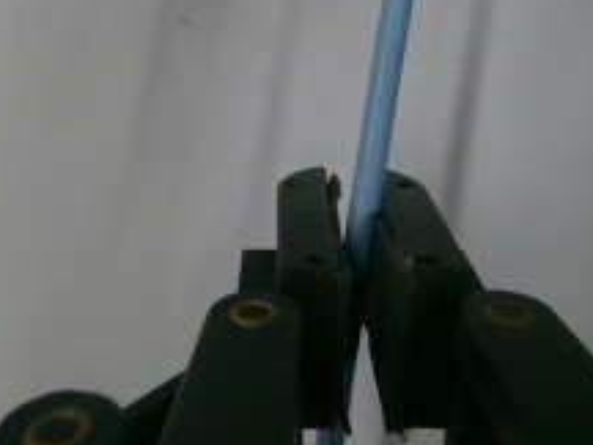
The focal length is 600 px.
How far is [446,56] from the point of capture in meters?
0.13

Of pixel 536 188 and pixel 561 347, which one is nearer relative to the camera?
pixel 561 347

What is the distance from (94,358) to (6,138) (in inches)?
2.47

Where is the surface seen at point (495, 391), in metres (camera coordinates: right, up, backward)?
(0.020, -0.017, -0.063)

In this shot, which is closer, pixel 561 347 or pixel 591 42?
pixel 561 347

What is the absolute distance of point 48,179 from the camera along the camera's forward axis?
0.15m

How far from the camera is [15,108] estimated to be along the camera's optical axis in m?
0.15

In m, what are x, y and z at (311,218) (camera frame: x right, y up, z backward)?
(0.002, 0.001, -0.089)

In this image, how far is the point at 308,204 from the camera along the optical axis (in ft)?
0.30

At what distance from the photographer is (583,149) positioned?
12.2 cm

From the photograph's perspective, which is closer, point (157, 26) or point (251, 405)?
point (251, 405)

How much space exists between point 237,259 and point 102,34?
0.07m

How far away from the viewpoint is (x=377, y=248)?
8.6 cm

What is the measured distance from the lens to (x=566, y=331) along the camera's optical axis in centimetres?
6.8

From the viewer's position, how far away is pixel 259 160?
138 millimetres

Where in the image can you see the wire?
(382,89)

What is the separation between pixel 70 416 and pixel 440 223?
5.3 cm

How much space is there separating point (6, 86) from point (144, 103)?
0.04 metres
